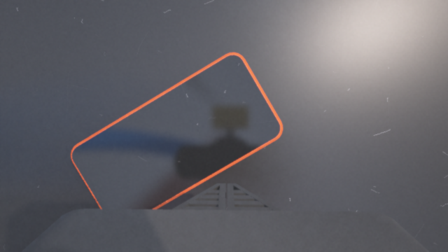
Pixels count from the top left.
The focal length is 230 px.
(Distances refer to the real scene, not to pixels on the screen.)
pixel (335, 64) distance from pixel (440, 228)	14.6 cm.
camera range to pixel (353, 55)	17.2 cm.
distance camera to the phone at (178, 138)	17.0 cm.
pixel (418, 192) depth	17.5 cm.
